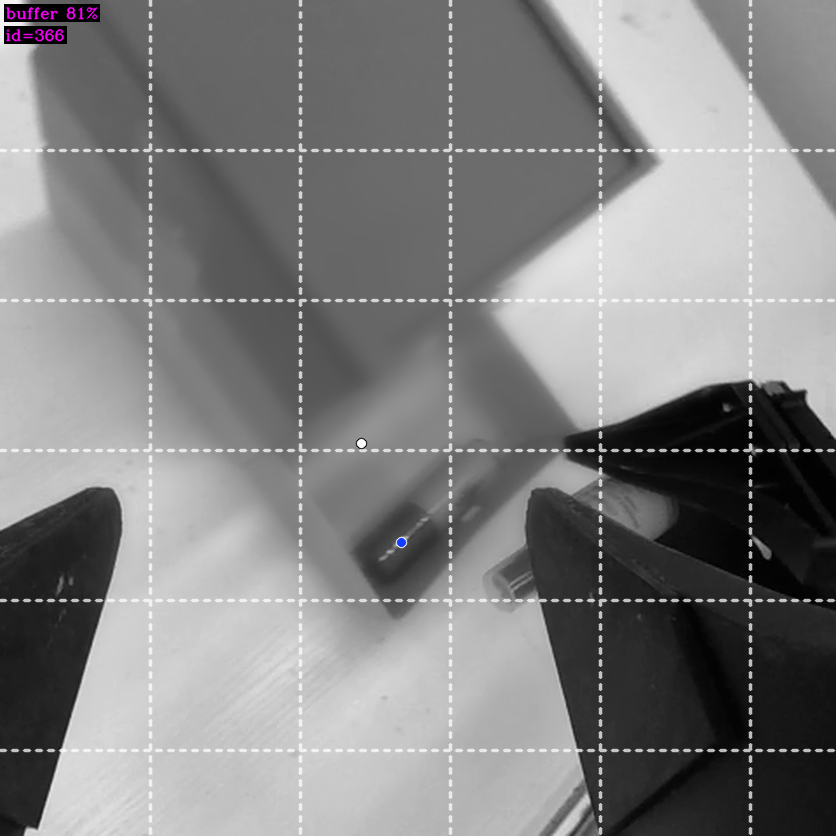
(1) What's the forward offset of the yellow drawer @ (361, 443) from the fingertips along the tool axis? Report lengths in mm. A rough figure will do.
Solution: roughly 201 mm
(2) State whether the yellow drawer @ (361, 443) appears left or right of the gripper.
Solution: right
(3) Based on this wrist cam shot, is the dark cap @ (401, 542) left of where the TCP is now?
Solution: nope
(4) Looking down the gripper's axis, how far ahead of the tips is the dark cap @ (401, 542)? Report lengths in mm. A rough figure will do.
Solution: roughly 134 mm
